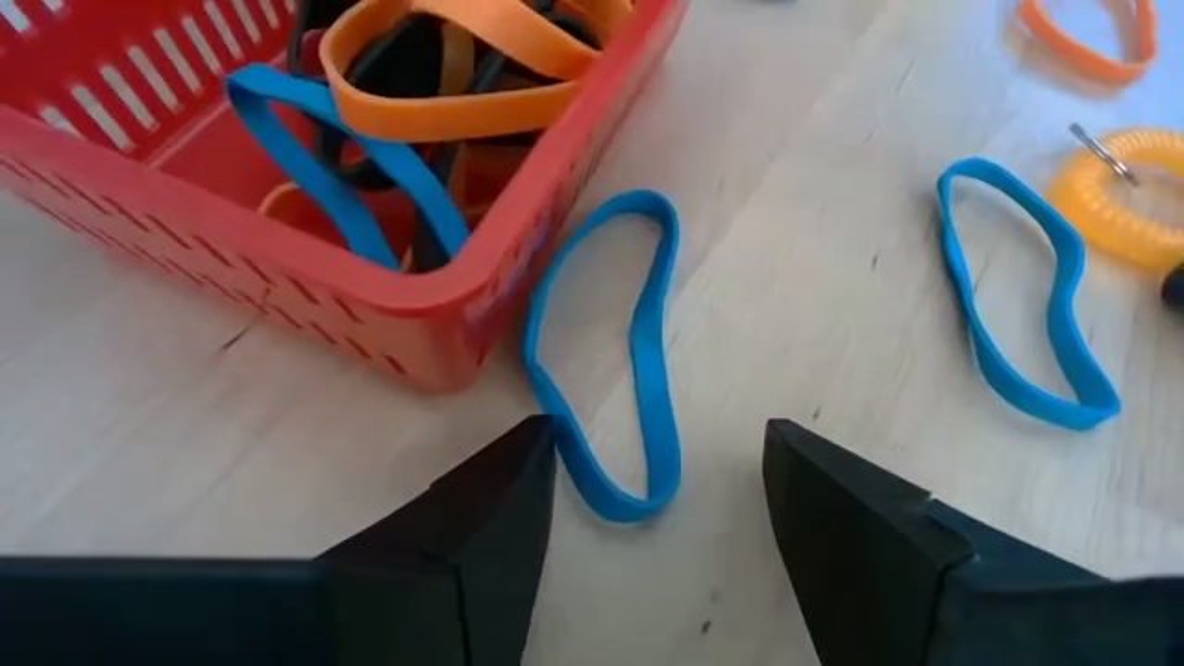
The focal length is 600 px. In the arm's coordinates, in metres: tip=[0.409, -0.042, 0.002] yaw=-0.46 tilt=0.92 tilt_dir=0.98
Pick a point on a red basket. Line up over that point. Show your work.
Red basket: at (121, 184)
Where the gripper would land: (652, 443)
Offset right in the image ~ -0.082 m
Offset up in the image ~ 0.019 m
Image right, in the arm's axes = (cos(yaw), sin(yaw)) = (cos(-0.46), sin(-0.46)) = (0.896, -0.444)
Image up, in the arm's axes = (-sin(yaw), cos(yaw)) = (0.444, 0.896)
Move = offset right * image right + offset up * image up = -0.082 * (0.896, -0.444) + 0.019 * (0.444, 0.896) = (-0.065, 0.053) m
New position = tip + move = (0.409, -0.042) + (-0.065, 0.053) = (0.344, 0.011) m
Distance to move = sqrt((-0.065)**2 + 0.053**2) = 0.084 m
Lined up already (within 0.02 m)? 0.084 >= 0.02, so no
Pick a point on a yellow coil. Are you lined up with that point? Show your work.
Yellow coil: at (1129, 234)
Where the gripper would land: (652, 443)
Offset right in the image ~ 0.119 m
Offset up in the image ~ 0.057 m
Image right, in the arm's axes = (cos(yaw), sin(yaw)) = (cos(-0.46), sin(-0.46)) = (0.896, -0.444)
Image up, in the arm's axes = (-sin(yaw), cos(yaw)) = (0.444, 0.896)
Move = offset right * image right + offset up * image up = 0.119 * (0.896, -0.444) + 0.057 * (0.444, 0.896) = (0.132, -0.002) m
New position = tip + move = (0.409, -0.042) + (0.132, -0.002) = (0.541, -0.044) m
Distance to move = sqrt(0.132**2 + (-0.002)**2) = 0.132 m
Lined up (within 0.02 m)? 0.132 >= 0.02, so no
